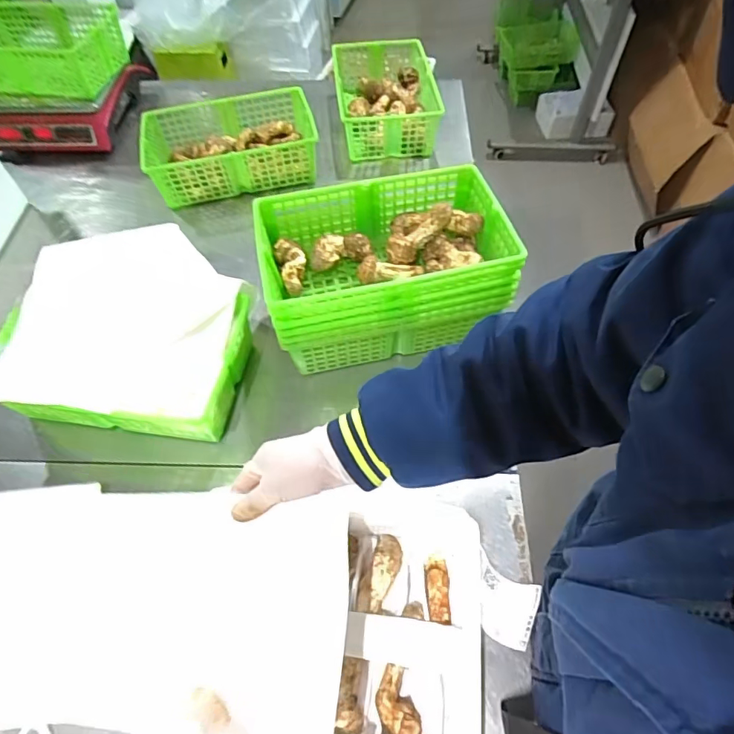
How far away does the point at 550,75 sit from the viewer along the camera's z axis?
2407 millimetres

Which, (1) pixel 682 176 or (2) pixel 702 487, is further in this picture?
(1) pixel 682 176

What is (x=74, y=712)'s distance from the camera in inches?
16.75

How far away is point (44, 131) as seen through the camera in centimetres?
99.0

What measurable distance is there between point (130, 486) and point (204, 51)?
7.774 ft

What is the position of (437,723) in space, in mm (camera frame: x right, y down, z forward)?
(64, 323, 432)

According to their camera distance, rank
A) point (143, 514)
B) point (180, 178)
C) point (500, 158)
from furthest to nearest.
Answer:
1. point (500, 158)
2. point (180, 178)
3. point (143, 514)

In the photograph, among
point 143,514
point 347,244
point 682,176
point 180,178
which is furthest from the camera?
point 682,176

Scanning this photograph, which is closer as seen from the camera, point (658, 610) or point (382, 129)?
point (658, 610)

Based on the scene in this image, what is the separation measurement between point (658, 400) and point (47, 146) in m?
1.22

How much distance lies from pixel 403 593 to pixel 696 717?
39.8cm

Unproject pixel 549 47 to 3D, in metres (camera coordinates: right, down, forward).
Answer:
(0.884, -1.547, 2.314)

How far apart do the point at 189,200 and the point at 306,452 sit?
73.1cm

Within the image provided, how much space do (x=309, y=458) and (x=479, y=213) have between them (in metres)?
0.50

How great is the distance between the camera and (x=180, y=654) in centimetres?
43.5

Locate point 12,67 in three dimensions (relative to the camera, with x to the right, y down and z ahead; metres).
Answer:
(-0.679, -0.572, 0.914)

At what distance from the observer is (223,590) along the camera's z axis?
0.47 metres

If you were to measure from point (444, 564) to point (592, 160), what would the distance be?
2.41 m

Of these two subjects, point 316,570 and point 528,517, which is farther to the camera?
point 528,517

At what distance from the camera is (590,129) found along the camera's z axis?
231.9cm

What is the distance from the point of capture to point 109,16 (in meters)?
0.99

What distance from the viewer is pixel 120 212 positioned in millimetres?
962

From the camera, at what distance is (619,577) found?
0.706 ft
